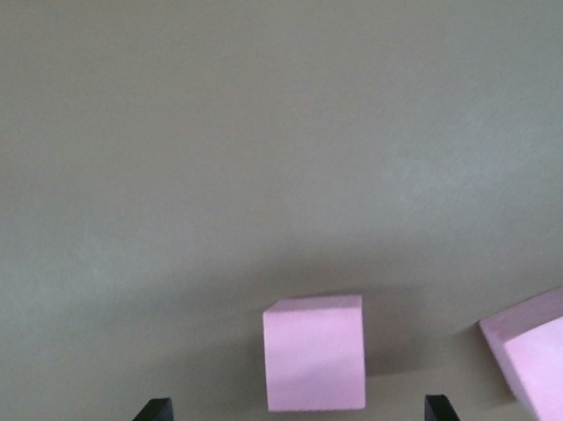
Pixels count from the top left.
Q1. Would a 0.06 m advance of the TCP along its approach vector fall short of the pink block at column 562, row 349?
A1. Yes.

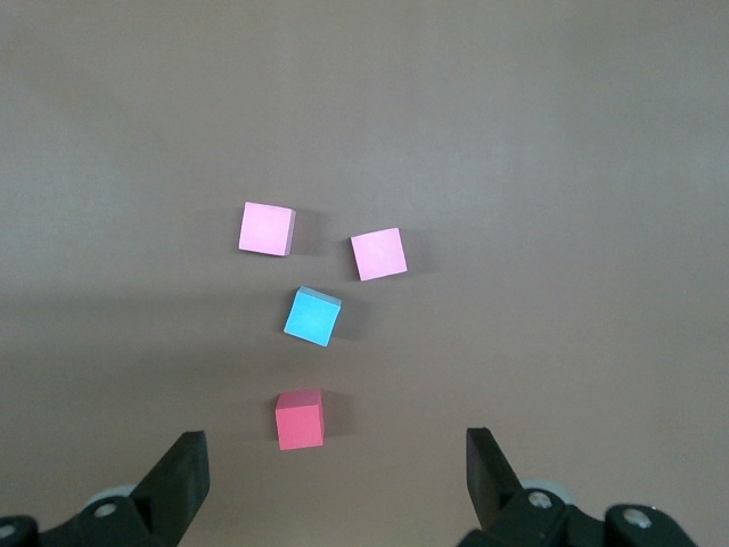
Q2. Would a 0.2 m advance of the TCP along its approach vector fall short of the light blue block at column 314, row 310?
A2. Yes.

